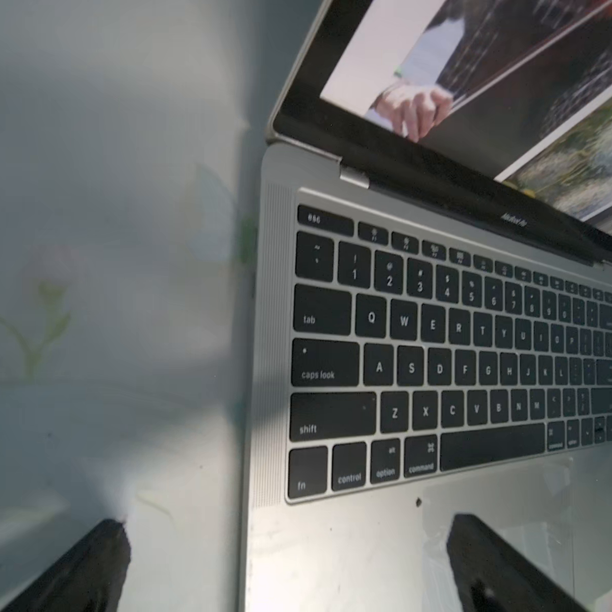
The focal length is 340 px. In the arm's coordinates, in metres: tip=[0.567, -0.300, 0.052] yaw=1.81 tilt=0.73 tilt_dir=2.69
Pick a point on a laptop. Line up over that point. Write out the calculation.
Laptop: pixel (494, 154)
Spot straight below the gripper: (253, 492)
Offset right in the picture ≈ 0.092 m
Offset up in the picture ≈ 0.121 m
Picture right, in the arm's axes = (cos(yaw), sin(yaw)) = (cos(1.81), sin(1.81)) = (-0.237, 0.972)
Picture up, in the arm's axes = (-sin(yaw), cos(yaw)) = (-0.972, -0.237)
Move = offset right × picture right + offset up × picture up = 0.092 × (-0.237, 0.972) + 0.121 × (-0.972, -0.237) = (-0.139, 0.061) m
New position = tip + move = (0.567, -0.300) + (-0.139, 0.061) = (0.428, -0.239) m
Distance to move = √((-0.139)² + 0.061²) = 0.152 m
Already lined up (within 0.02 m)? 0.152 ≥ 0.02, so no
